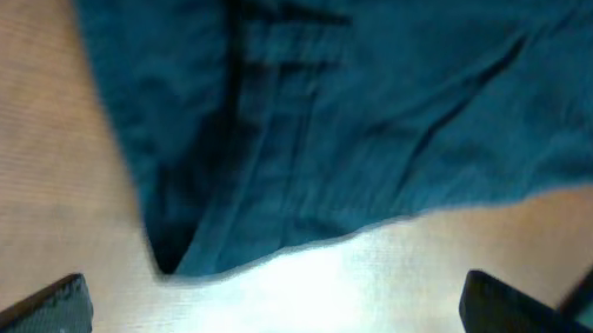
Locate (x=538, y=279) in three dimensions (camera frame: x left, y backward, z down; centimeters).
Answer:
(-20.7, -33.7, 9.7)

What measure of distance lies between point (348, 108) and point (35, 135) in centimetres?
10.8

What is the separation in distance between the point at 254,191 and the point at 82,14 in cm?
8.1

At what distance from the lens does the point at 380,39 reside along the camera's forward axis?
0.145 metres

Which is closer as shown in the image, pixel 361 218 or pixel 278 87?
pixel 278 87

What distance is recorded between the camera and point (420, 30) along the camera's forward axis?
15.2 cm

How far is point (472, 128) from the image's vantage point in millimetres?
193

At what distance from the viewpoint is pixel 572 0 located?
7.24 inches

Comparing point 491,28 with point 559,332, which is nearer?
point 559,332

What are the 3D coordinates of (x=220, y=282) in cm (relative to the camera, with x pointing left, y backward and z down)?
(3.3, -16.6, 5.1)

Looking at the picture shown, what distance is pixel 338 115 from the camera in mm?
152

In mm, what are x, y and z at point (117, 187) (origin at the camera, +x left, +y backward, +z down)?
(59, -124, 7)

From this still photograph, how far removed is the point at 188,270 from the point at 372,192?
0.088m

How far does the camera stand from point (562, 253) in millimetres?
334

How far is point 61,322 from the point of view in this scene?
0.265ft

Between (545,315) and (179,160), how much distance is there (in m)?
0.108

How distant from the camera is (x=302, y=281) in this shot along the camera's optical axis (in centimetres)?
19.2

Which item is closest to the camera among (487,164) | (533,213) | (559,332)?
(559,332)

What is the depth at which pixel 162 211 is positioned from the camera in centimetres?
13.5

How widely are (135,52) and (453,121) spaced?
14.4 centimetres

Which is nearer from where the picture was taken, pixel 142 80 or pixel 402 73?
pixel 142 80

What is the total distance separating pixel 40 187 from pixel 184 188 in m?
0.044

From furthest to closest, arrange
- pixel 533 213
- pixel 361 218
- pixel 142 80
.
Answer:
pixel 533 213, pixel 361 218, pixel 142 80
